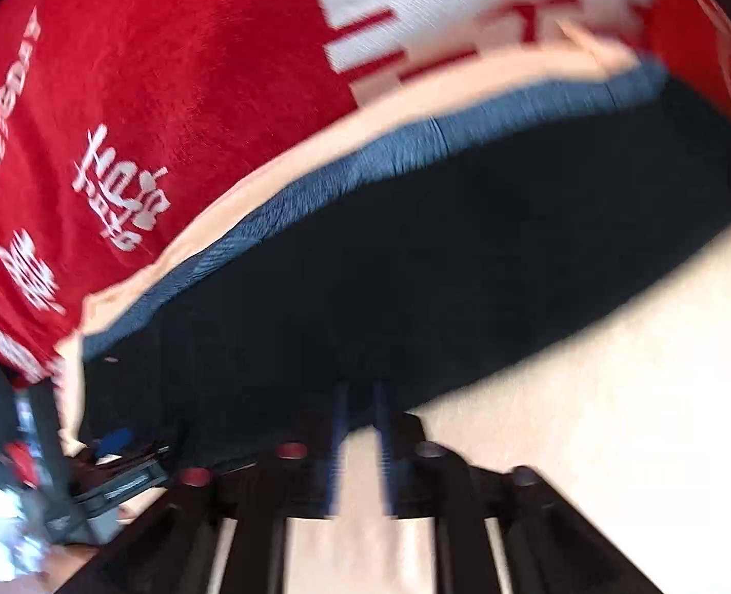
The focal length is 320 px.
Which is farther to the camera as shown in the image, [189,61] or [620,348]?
[189,61]

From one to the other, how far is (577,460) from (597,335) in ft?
0.211

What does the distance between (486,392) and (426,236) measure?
0.290ft

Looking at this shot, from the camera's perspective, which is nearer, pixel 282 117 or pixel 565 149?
pixel 565 149

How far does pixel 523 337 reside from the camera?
14.0 cm

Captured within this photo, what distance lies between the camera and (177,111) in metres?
0.195

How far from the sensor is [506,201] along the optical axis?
6.30 inches

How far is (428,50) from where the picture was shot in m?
0.191

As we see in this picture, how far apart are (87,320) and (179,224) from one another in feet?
1.226

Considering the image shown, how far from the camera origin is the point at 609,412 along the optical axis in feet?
0.384

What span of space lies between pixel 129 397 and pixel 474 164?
415mm

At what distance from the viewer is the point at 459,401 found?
14.8cm

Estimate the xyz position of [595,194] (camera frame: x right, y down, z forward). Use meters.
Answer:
(0.132, -0.060, 0.139)

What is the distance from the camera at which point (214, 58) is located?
0.163 metres

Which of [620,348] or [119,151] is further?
[119,151]

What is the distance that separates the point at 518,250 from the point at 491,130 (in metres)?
0.088

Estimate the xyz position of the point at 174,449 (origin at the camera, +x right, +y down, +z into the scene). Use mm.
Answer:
(-163, 129, 211)

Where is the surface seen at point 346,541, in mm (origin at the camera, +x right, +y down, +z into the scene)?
(-11, 154, 155)

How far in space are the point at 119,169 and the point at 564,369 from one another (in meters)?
0.391

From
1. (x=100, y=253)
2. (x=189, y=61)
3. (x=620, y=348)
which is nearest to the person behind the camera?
(x=620, y=348)

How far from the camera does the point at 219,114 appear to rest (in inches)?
8.31

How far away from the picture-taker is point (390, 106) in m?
0.222

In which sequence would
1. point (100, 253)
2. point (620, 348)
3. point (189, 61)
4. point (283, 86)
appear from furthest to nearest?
1. point (100, 253)
2. point (283, 86)
3. point (189, 61)
4. point (620, 348)
